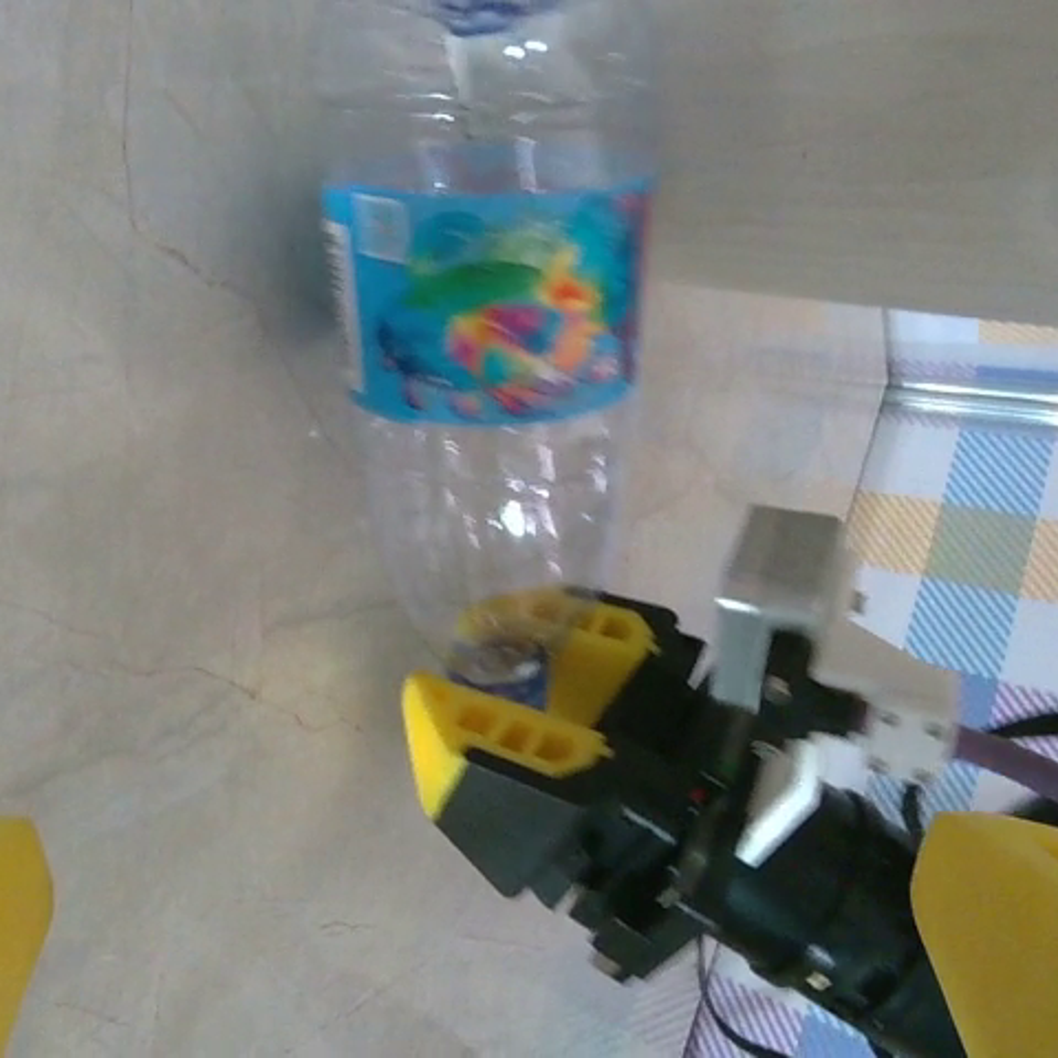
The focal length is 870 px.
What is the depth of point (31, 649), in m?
0.176
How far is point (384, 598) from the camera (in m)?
0.271
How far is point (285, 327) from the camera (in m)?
0.216
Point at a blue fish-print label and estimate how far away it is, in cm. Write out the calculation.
Location: (488, 307)
Endpoints: (340, 305), (638, 305)
Apparent size = 638 - 340 = 298 px
True size ~ 6.2 cm
Depth = focal length * true size / apparent size = 870 * 6.2 / 298 = 18.1 cm
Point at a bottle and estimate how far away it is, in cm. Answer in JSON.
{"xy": [488, 122], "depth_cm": 16.4}
